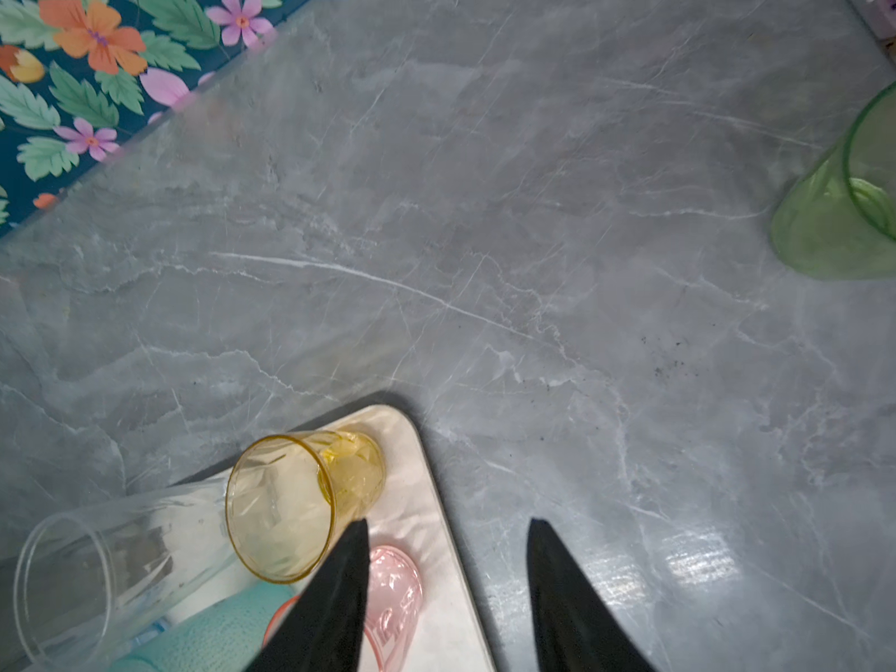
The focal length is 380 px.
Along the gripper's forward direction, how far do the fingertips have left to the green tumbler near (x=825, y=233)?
The green tumbler near (x=825, y=233) is 12.8 centimeters ahead.
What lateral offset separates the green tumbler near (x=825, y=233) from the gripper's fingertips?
19.7 centimeters to the right, roughly.
